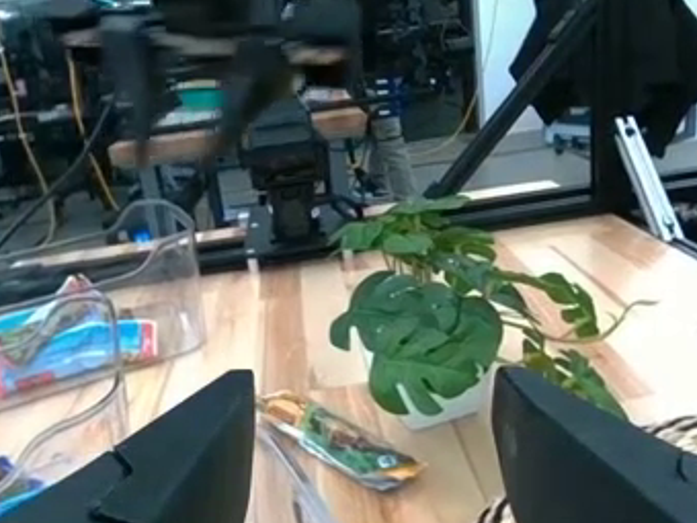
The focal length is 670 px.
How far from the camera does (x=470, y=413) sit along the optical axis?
1.417ft

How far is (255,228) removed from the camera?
0.81 meters

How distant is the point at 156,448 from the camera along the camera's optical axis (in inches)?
2.92

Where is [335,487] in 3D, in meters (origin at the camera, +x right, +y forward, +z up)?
(-0.008, 0.378, -0.130)

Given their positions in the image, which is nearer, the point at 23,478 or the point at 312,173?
the point at 23,478

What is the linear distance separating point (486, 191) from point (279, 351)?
44.6 centimetres

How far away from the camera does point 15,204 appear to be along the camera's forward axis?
397.1 cm

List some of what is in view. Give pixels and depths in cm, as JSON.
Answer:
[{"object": "brownish wrapped bar", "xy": [324, 435], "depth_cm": 41.2}]

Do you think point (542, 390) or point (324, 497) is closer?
point (542, 390)

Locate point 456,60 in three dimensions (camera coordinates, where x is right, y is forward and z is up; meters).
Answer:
(0.585, 3.698, 1.097)

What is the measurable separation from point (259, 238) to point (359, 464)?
1.456 ft

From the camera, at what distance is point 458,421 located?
42.5 centimetres

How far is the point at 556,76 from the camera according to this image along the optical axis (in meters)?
0.78

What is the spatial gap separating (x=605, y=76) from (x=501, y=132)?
0.12 m

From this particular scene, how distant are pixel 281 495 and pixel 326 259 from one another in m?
0.41

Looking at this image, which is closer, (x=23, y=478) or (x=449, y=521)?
(x=449, y=521)

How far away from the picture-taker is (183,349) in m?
0.58

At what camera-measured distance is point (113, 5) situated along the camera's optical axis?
39.4cm
